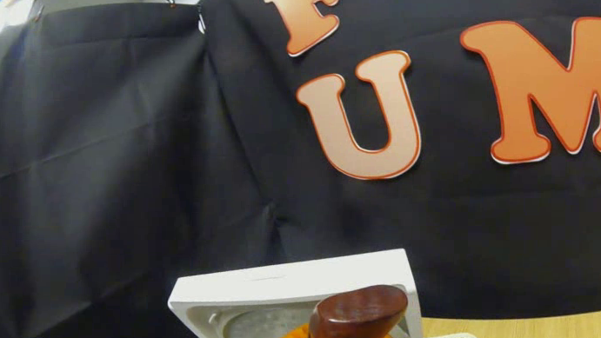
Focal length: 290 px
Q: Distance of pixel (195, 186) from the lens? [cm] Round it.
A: 91 centimetres
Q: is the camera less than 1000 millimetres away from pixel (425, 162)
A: yes
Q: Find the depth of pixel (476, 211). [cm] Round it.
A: 50 centimetres
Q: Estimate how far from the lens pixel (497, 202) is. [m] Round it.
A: 0.46 metres
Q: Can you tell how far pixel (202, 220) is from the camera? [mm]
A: 889 millimetres
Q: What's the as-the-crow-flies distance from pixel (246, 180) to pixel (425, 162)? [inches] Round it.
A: 27 inches
